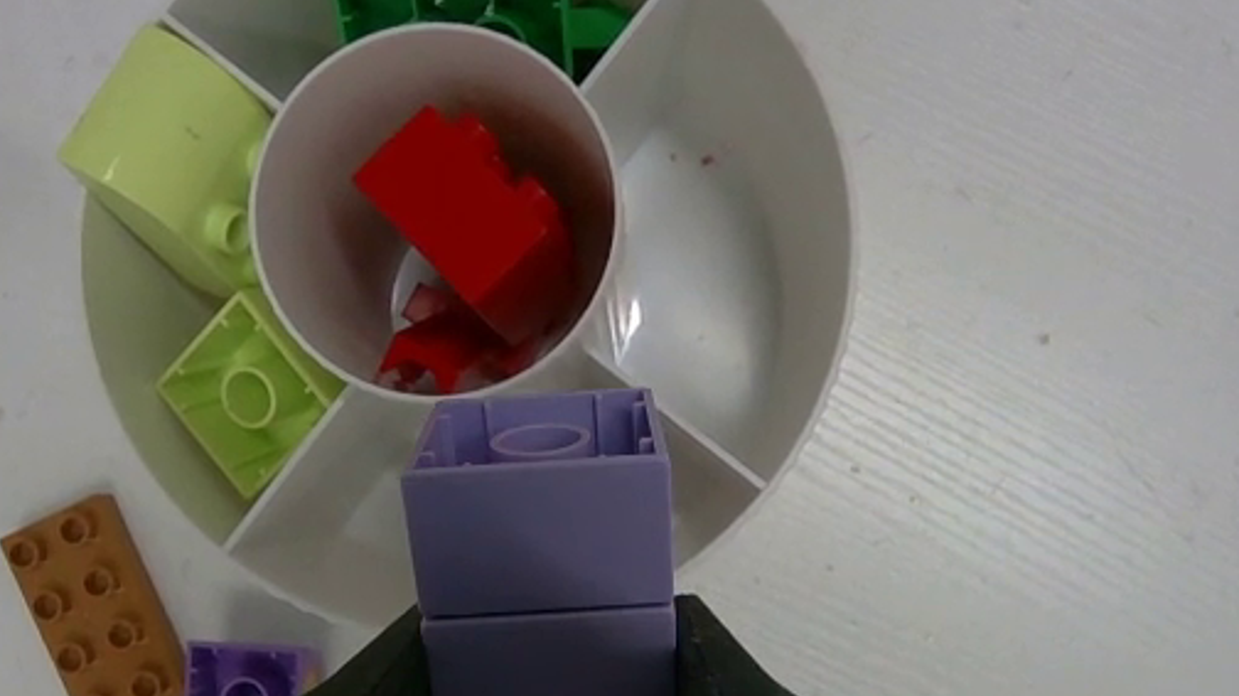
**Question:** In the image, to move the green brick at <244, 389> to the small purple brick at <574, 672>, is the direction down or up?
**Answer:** down

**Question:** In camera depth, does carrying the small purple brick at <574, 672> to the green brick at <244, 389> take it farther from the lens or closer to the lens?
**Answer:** farther

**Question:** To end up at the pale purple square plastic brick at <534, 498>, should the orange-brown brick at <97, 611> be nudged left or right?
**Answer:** right

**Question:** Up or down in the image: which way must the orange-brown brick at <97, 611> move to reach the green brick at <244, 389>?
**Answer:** up

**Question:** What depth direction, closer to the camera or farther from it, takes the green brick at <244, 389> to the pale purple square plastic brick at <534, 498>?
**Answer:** closer

